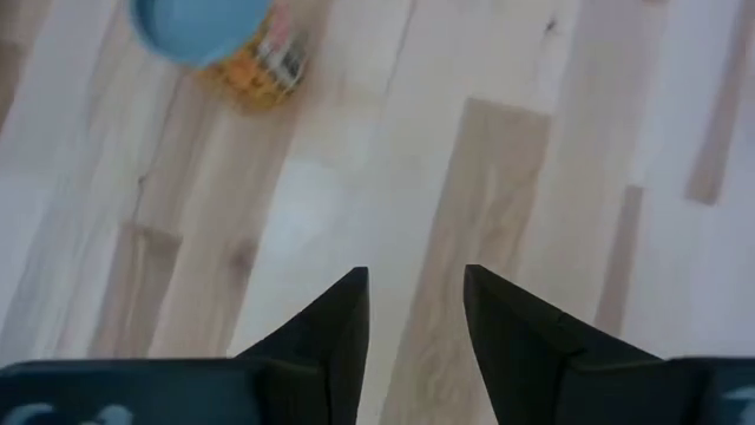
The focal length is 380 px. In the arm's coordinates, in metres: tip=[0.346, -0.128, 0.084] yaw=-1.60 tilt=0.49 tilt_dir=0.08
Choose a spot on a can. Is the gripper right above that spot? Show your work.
Can: at (237, 39)
Going straight down, the gripper lands at: (411, 277)
Offset right in the image ≈ -0.073 m
Offset up in the image ≈ 0.100 m
Image right, in the arm's axes = (cos(yaw), sin(yaw)) = (cos(-1.60), sin(-1.60)) = (-0.029, -1.000)
Image up, in the arm's axes = (-sin(yaw), cos(yaw)) = (1.000, -0.029)
Move = offset right × image right + offset up × image up = -0.073 × (-0.029, -1.000) + 0.100 × (1.000, -0.029) = (0.102, 0.070) m
Target = tip + move = (0.346, -0.128) + (0.102, 0.070) = (0.448, -0.058) m
Length of the move = √(0.102² + 0.070²) = 0.124 m
Lined up (within 0.02 m)? 0.124 ≥ 0.02, so no
